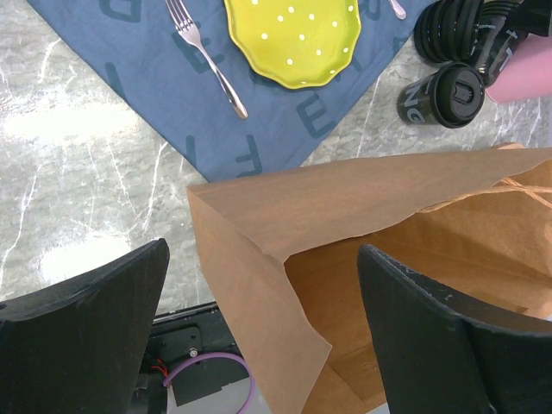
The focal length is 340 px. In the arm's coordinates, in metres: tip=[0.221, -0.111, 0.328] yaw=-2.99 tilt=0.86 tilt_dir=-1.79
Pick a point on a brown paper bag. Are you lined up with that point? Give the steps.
Brown paper bag: pixel (280, 236)
Where the gripper would land if lowered vertically: (179, 199)
Gap right in the image ≈ 0.030 m
Gap up in the image ≈ -0.005 m
Image right, in the arm's axes = (cos(yaw), sin(yaw)) = (cos(-2.99), sin(-2.99)) = (-0.989, -0.151)
Image up, in the arm's axes = (-sin(yaw), cos(yaw)) = (0.151, -0.989)
Move = gap right · image right + gap up · image up = 0.030 · (-0.989, -0.151) + (-0.005) · (0.151, -0.989) = (-0.030, 0.000) m
Goal = tip + move = (0.221, -0.111) + (-0.030, 0.000) = (0.191, -0.111) m
Distance to move = √((-0.030)² + 0.000²) = 0.030 m
Lined up (within 0.02 m)? 0.030 ≥ 0.02, so no
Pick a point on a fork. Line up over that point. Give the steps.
Fork: pixel (185, 25)
Where the gripper would land if lowered vertically: (179, 199)
Gap right in the image ≈ 0.010 m
Gap up in the image ≈ 0.215 m
Image right, in the arm's axes = (cos(yaw), sin(yaw)) = (cos(-2.99), sin(-2.99)) = (-0.989, -0.151)
Image up, in the arm's axes = (-sin(yaw), cos(yaw)) = (0.151, -0.989)
Move = gap right · image right + gap up · image up = 0.010 · (-0.989, -0.151) + 0.215 · (0.151, -0.989) = (0.023, -0.214) m
Goal = tip + move = (0.221, -0.111) + (0.023, -0.214) = (0.244, -0.325) m
Distance to move = √(0.023² + (-0.214)²) = 0.215 m
Lined up already (within 0.02 m)? 0.215 ≥ 0.02, so no
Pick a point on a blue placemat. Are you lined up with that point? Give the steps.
Blue placemat: pixel (127, 39)
Where the gripper would land if lowered vertically: (179, 199)
Gap right in the image ≈ -0.057 m
Gap up in the image ≈ 0.190 m
Image right, in the arm's axes = (cos(yaw), sin(yaw)) = (cos(-2.99), sin(-2.99)) = (-0.989, -0.151)
Image up, in the arm's axes = (-sin(yaw), cos(yaw)) = (0.151, -0.989)
Move = gap right · image right + gap up · image up = -0.057 · (-0.989, -0.151) + 0.190 · (0.151, -0.989) = (0.085, -0.179) m
Goal = tip + move = (0.221, -0.111) + (0.085, -0.179) = (0.306, -0.290) m
Distance to move = √(0.085² + (-0.179)²) = 0.198 m
Lined up (within 0.02 m)? 0.198 ≥ 0.02, so no
